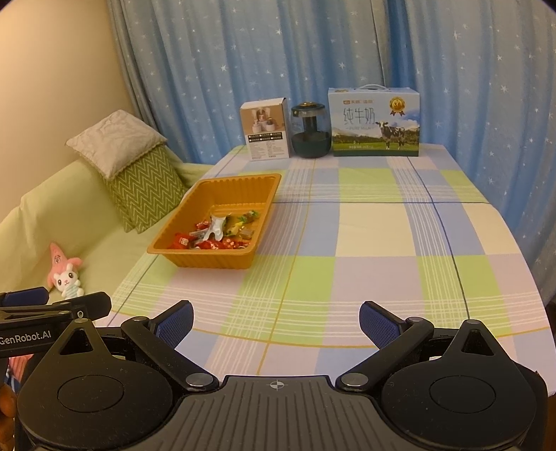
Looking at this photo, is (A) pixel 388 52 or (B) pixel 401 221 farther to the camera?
(A) pixel 388 52

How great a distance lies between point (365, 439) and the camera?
0.036 metres

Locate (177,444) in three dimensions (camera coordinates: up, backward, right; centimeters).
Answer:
(-4.0, -3.3, -1.8)

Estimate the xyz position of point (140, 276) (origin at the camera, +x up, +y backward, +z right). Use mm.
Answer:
(-102, -485, -282)

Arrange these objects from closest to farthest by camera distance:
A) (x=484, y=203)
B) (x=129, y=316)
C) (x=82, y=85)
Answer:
(x=129, y=316) → (x=484, y=203) → (x=82, y=85)

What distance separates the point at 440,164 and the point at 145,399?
2.731 feet

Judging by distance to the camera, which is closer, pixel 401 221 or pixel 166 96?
pixel 401 221

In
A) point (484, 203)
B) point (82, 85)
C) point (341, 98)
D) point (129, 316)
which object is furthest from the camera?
point (82, 85)

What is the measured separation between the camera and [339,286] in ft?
1.301

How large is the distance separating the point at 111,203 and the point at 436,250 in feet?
4.811

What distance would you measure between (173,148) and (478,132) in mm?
1647

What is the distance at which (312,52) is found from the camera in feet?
2.832

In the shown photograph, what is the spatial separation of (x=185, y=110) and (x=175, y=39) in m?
0.435

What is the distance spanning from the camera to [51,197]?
96.0 centimetres

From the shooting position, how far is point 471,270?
14.09 inches

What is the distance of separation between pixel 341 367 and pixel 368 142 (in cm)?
64.9

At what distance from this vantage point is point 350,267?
0.425m

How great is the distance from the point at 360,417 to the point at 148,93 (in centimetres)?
178.1

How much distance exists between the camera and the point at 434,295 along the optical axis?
1.122 feet

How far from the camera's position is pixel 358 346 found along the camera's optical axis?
1.011 feet

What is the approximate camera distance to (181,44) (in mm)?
1101

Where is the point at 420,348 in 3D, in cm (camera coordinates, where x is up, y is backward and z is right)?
(-4.0, -7.1, 4.7)
